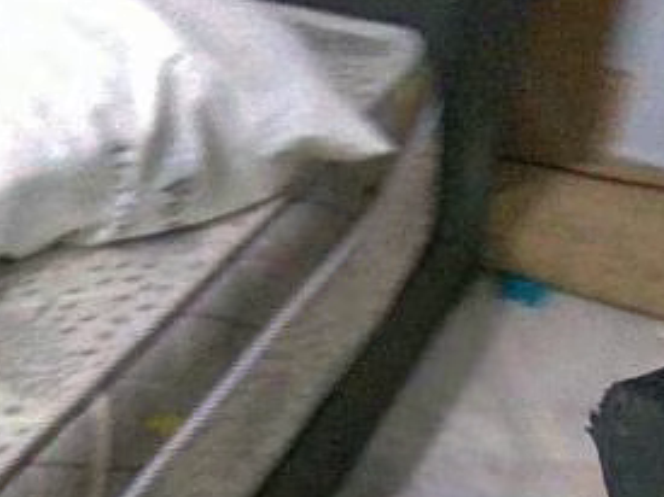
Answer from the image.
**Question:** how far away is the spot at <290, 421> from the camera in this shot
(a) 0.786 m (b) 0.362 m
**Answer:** a

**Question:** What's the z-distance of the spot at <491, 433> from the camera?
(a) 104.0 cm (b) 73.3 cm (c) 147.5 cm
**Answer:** a

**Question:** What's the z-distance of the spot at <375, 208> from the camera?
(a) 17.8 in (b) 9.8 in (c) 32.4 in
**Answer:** c

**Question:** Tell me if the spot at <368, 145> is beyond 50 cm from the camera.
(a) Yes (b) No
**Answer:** a

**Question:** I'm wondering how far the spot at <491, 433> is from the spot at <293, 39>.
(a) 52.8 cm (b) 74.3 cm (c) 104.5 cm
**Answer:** a

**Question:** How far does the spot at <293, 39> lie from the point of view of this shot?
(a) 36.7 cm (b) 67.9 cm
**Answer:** b

